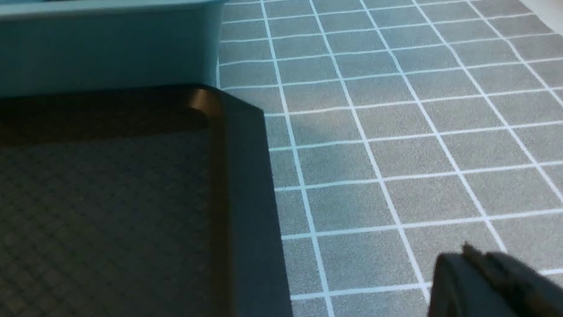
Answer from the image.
The blue-grey box at pixel 78,49 sits 36 cm from the camera.
From the lens, the grey table at pixel 419,104 is about 36 cm away.
The camera sees pixel 458,84 at a depth of 38 cm.
